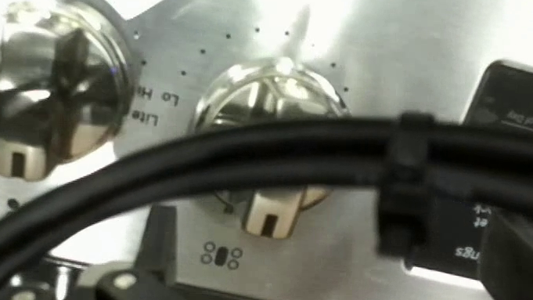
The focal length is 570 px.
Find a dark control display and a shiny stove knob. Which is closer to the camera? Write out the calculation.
Dark control display: pixel (531, 103), depth ~ 19.2 cm
Shiny stove knob: pixel (48, 77), depth ~ 15.5 cm
Depths: 15.5 < 19.2
Closer to the camera: shiny stove knob
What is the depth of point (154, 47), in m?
0.18
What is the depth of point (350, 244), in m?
0.21
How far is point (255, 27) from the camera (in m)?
0.18
